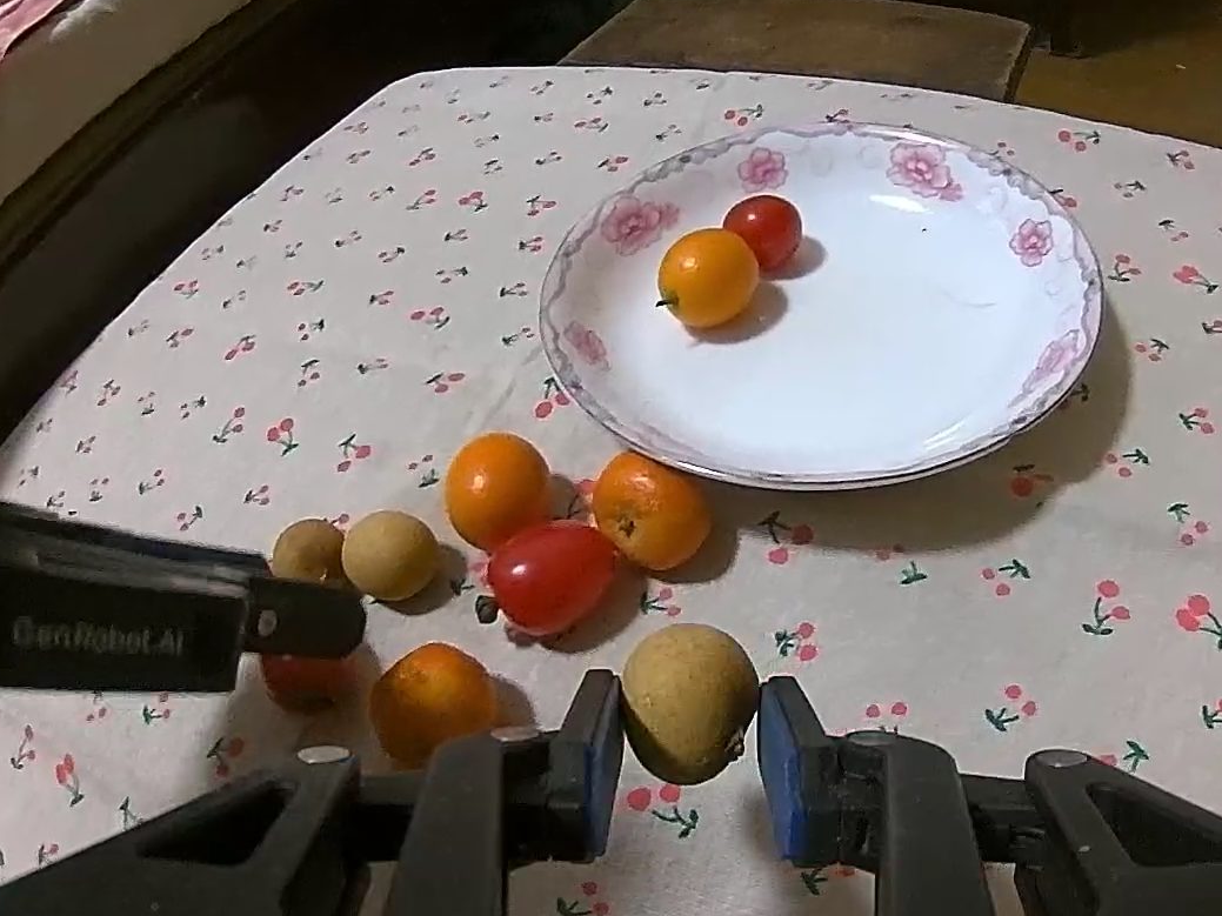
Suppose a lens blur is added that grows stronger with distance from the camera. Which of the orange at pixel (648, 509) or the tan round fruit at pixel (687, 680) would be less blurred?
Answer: the tan round fruit
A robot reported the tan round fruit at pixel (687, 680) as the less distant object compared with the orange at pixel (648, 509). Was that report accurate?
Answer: yes
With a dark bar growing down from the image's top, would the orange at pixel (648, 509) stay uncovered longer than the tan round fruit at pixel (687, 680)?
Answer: no
